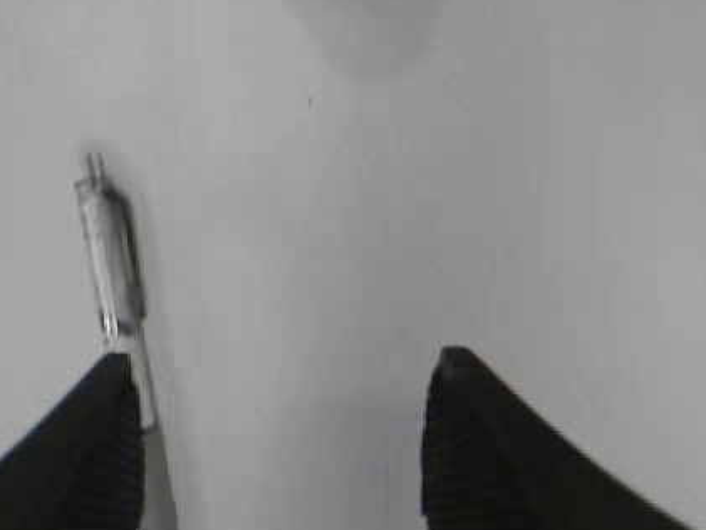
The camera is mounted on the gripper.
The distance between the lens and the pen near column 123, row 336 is 27.1 cm.
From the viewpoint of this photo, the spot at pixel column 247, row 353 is 27.2 cm away.
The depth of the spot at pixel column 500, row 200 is 26.1 cm.
